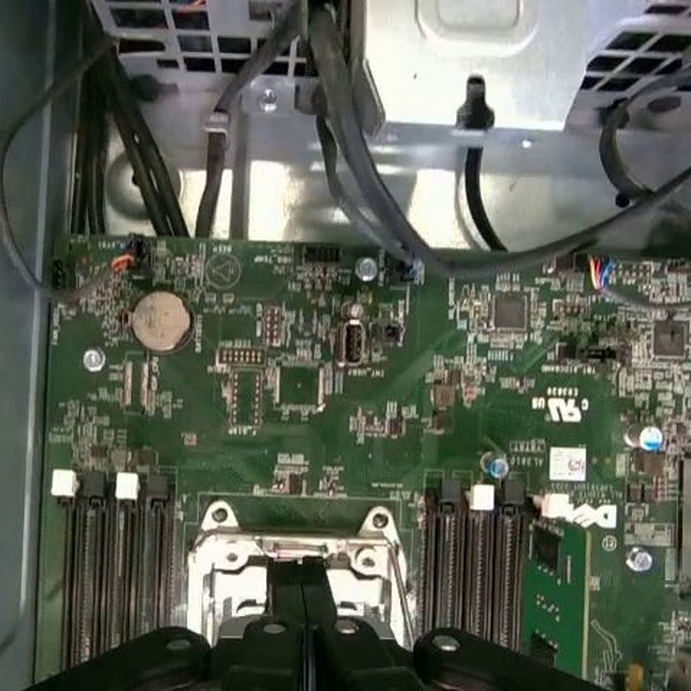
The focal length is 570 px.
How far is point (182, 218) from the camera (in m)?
0.214
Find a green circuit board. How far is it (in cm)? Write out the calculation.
Pixel: (294, 389)
Edge pixels: (45, 443), (680, 478)
Size in pixels = √((680 − 45)² + (478 − 443)²) = 636 px
Physical size ≈ 22.5 cm
Depth = focal length × physical size ÷ size in pixels = 570 × 22.5 ÷ 636 = 20.2 cm
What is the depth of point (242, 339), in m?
0.201
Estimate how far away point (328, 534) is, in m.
0.197
